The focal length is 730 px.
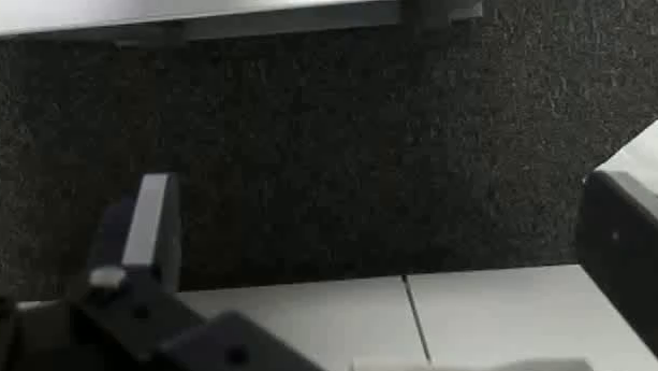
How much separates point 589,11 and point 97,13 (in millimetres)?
940

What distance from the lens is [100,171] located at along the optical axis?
1.307m

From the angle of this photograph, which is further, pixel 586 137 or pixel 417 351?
pixel 586 137

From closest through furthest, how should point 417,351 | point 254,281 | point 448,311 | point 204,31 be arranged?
point 417,351 → point 448,311 → point 204,31 → point 254,281

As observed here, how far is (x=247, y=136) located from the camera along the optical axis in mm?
1291

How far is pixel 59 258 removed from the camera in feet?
4.384

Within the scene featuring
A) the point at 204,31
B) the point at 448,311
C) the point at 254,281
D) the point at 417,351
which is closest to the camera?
the point at 417,351

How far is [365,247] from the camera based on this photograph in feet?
4.328

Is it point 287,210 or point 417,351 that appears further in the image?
point 287,210

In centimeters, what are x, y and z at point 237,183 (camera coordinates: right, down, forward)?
(-16.4, -0.4, 130.6)

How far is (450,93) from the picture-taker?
127.1 centimetres

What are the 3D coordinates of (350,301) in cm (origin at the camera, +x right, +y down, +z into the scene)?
(2.7, 16.5, 110.0)

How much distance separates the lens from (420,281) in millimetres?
1156

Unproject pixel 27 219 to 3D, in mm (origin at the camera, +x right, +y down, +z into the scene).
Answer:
(-563, 66, 1325)

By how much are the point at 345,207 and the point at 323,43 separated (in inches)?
11.29

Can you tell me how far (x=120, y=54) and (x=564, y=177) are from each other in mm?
789

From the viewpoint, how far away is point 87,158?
1304 mm

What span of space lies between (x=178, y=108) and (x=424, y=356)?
2.089ft

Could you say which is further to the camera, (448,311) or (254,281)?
(254,281)

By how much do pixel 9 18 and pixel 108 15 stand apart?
0.081 metres

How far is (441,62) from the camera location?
1263 mm

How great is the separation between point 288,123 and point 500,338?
1.756 feet

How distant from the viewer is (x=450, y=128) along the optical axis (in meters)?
1.281
